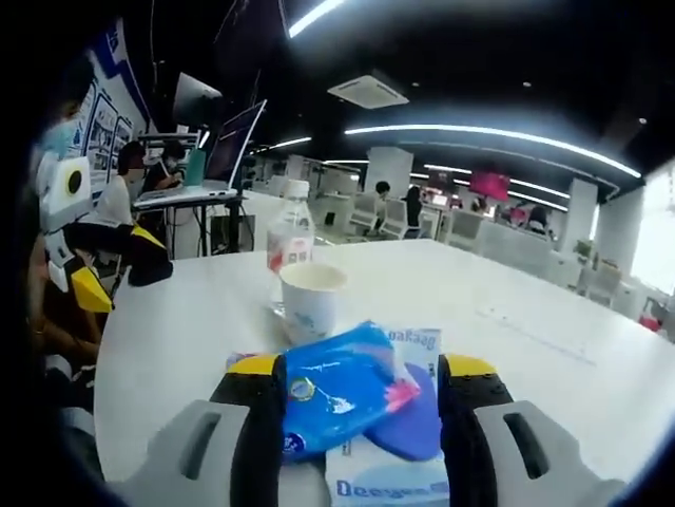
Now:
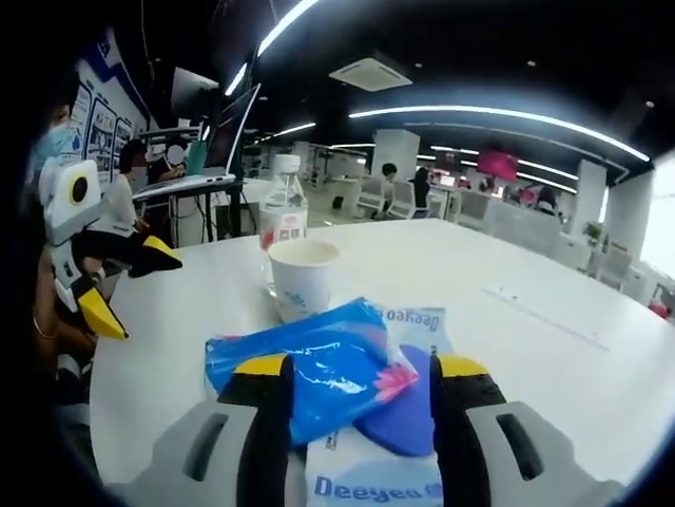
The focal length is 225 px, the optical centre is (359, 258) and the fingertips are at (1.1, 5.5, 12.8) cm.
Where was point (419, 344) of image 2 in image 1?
[418, 362]
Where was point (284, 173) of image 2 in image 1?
[293, 198]
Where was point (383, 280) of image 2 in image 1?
[381, 300]
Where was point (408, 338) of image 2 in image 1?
[408, 356]
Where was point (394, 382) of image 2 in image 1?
[400, 395]
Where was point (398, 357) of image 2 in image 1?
[403, 373]
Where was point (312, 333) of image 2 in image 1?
[325, 353]
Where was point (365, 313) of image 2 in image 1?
[373, 335]
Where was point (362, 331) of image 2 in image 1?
[371, 351]
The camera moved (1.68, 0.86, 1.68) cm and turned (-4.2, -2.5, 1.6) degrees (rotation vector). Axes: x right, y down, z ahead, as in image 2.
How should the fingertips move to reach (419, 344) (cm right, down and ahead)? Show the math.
Match in image 1: (418, 362)
Lens distortion: too large to triangulate
Depth by eye ≈ 20.7 cm
Right of the camera ≈ 6.0 cm
Down from the camera ≈ 8.6 cm
From the fingertips = (right, down, depth) − fingertips = (6.0, 8.6, 20.7) − (1.1, 5.5, 12.8) = (4.9, 3.1, 7.9) cm
If I closed now, would that point be between the fingertips? no
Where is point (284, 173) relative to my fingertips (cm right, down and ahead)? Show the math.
Match in image 1: (293, 198)
Lens distortion: too large to triangulate
Depth by eye ≈ 23.8 cm
Right of the camera ≈ -8.7 cm
Down from the camera ≈ -9.9 cm
From the fingertips = (right, down, depth) − fingertips = (-8.7, -9.9, 23.8) − (1.1, 5.5, 12.8) = (-9.8, -15.4, 11.0) cm
If I closed now, would that point be between the fingertips? no
